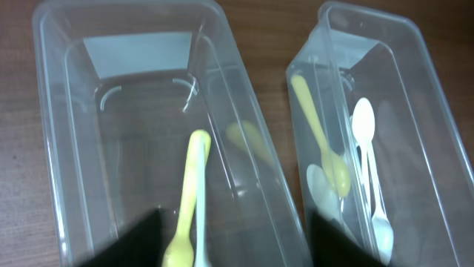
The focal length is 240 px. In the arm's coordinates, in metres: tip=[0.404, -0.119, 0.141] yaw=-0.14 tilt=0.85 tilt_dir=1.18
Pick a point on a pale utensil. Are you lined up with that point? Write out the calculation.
Pale utensil: pixel (201, 237)
Spot straight below the gripper: (193, 222)
Error right in the image ≈ 0.008 m
Error up in the image ≈ -0.013 m
Image right, in the arm's axes = (cos(yaw), sin(yaw)) = (cos(-0.14), sin(-0.14)) = (0.990, -0.140)
Image up, in the arm's axes = (-sin(yaw), cos(yaw)) = (0.140, 0.990)
Move = error right × image right + error up × image up = 0.008 × (0.990, -0.140) + (-0.013) × (0.140, 0.990) = (0.006, -0.014) m
Target = tip + move = (0.404, -0.119) + (0.006, -0.014) = (0.410, -0.133) m
Length of the move = √(0.006² + (-0.014)²) = 0.015 m
Lined up (within 0.02 m)? 0.015 < 0.02, so yes
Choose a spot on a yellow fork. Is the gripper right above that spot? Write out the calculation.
Yellow fork: pixel (190, 193)
Spot straight below the gripper: (193, 222)
Error right in the image ≈ -0.005 m
Error up in the image ≈ 0.028 m
Image right, in the arm's axes = (cos(yaw), sin(yaw)) = (cos(-0.14), sin(-0.14)) = (0.990, -0.140)
Image up, in the arm's axes = (-sin(yaw), cos(yaw)) = (0.140, 0.990)
Move = error right × image right + error up × image up = -0.005 × (0.990, -0.140) + 0.028 × (0.140, 0.990) = (-0.001, 0.028) m
Target = tip + move = (0.404, -0.119) + (-0.001, 0.028) = (0.403, -0.091) m
Length of the move = √((-0.001)² + 0.028²) = 0.028 m
Lined up (within 0.02 m)? 0.028 ≥ 0.02, so no
